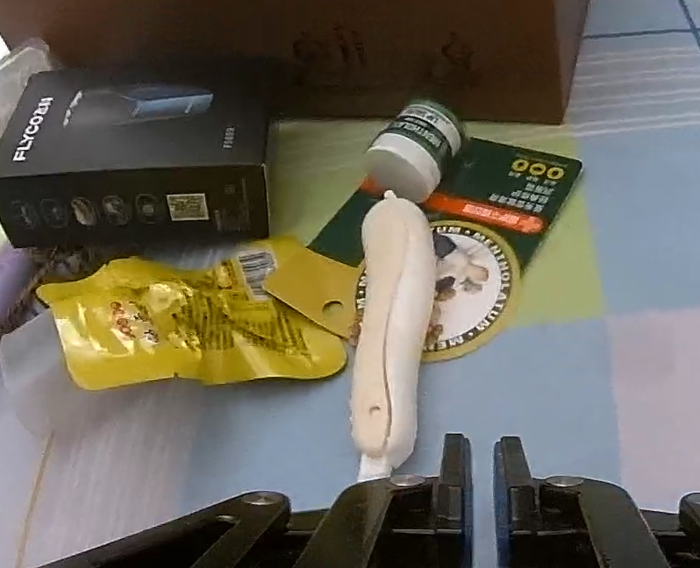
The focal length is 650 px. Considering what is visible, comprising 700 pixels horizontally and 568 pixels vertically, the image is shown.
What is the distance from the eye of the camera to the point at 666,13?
312mm

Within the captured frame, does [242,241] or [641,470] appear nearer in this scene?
[641,470]

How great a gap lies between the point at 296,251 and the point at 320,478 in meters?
0.101

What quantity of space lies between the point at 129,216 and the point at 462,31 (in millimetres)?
162

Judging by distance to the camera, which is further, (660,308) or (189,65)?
(189,65)

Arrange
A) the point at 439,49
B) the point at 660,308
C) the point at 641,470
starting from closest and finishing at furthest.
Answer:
1. the point at 641,470
2. the point at 660,308
3. the point at 439,49

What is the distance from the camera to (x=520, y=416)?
0.204m

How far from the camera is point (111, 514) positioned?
22.9cm

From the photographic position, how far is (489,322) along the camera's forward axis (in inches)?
9.00

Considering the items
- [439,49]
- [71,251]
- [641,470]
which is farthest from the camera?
[71,251]

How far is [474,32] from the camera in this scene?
257 millimetres

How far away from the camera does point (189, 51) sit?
32.5 centimetres

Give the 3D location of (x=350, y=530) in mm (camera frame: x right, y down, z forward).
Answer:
(-1, 32, 82)

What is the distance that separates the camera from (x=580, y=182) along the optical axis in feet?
0.842

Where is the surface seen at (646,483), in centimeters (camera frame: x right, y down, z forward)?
(8.7, 6.1, 17.6)

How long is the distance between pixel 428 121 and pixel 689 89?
13.0 centimetres

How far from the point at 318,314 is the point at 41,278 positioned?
147 mm

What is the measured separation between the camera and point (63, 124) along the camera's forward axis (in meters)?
0.272

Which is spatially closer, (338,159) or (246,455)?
(246,455)

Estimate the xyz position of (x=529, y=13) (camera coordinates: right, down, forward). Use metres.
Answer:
(0.068, -0.108, 0.239)

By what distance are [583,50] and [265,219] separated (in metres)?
0.183

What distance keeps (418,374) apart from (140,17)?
0.784ft

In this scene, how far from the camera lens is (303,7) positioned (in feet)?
0.909
